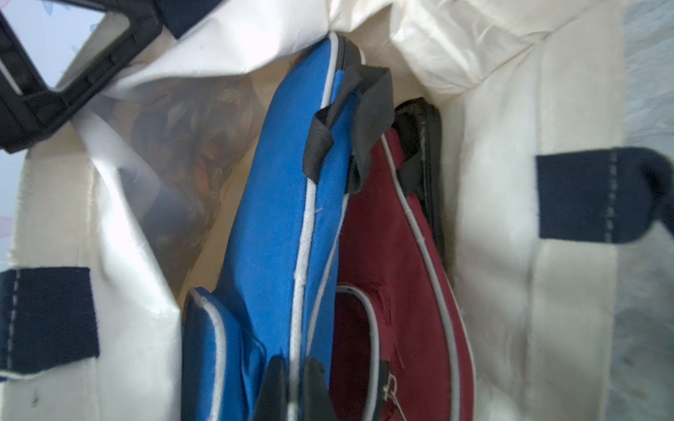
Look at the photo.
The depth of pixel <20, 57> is 9.1 cm.
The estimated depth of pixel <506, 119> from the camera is 15.3 cm.
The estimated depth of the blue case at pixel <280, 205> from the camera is 11.8 cm.
